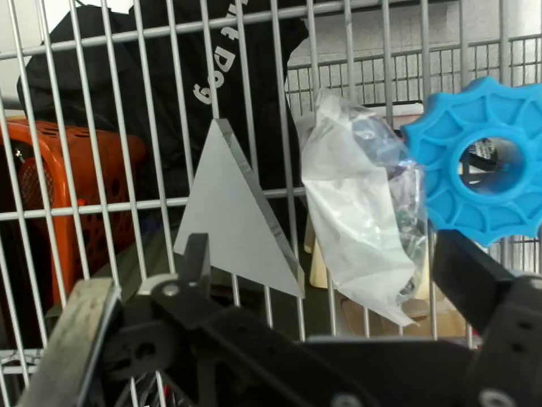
Tell me the distance from the viewpoint to the grey triangular block at 232,210.
A. 0.365 meters
B. 0.221 meters
-> B.
Tell me how far into the scene pixel 276,373 sits, measured from the camera.
A. 0.146 meters
B. 0.077 meters
-> B.
Does the blue wheel at 435,166 appear deeper in the image than pixel 368,241?
A. Yes
B. No
-> A.
From where this photo was taken, how far away is pixel 431,158?
A. 0.215 meters
B. 0.147 meters
-> A.
please estimate depth for pixel 366,136
A. 0.181 meters
B. 0.092 meters
-> A.
How far is the blue wheel at 435,166 from the grey triangular block at 232,210?
A. 0.106 meters
B. 0.062 meters
-> A.
From pixel 436,188, how far is pixel 366,136?
A. 0.016 meters
B. 0.008 meters
C. 0.031 meters
D. 0.060 meters
-> D.
How do pixel 144,57 and pixel 205,369 compare, which is closer to the camera?
A. pixel 205,369
B. pixel 144,57
-> A.
